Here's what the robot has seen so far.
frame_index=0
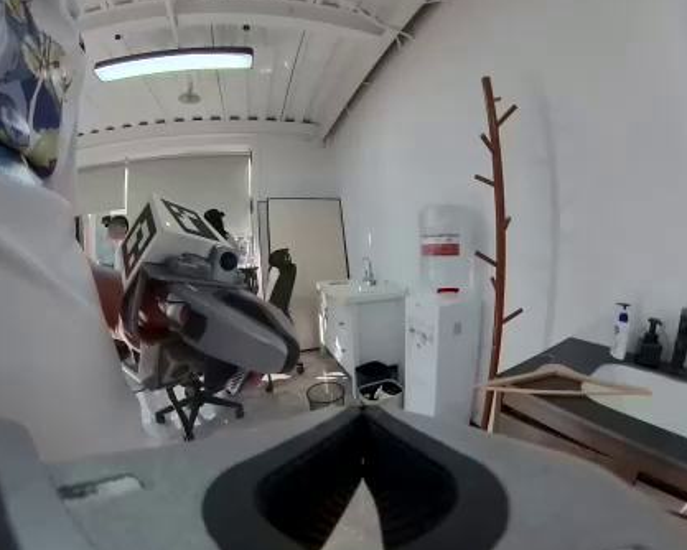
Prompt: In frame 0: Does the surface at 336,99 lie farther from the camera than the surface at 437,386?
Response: yes

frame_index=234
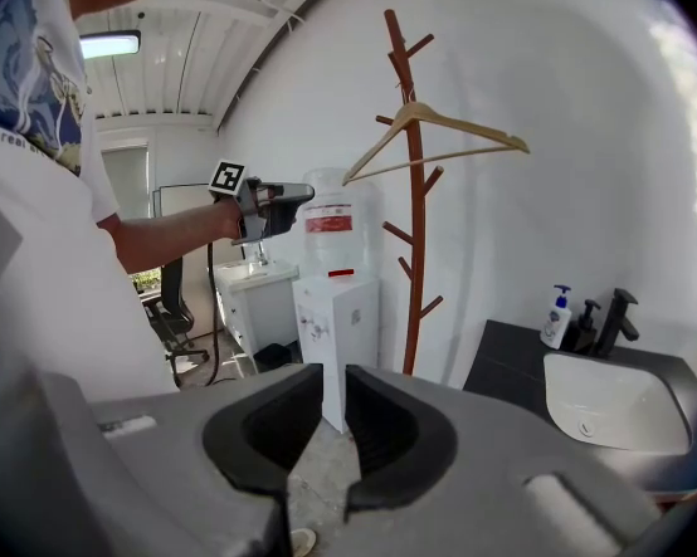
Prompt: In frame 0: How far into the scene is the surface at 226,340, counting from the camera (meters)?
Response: 0.15

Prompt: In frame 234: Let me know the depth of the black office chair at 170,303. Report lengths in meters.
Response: 1.18

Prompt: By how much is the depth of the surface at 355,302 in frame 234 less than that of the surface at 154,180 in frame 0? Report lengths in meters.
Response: 2.09

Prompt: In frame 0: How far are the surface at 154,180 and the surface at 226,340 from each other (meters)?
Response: 3.91

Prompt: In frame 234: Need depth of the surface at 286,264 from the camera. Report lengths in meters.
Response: 1.43

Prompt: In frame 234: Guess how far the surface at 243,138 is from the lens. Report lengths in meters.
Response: 1.55

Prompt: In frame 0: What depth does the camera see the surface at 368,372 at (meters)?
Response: 1.65

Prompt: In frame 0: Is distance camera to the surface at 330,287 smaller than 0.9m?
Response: no

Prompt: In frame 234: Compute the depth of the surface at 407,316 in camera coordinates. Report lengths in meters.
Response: 0.81

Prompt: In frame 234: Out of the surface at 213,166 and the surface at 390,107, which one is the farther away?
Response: surface at 213,166

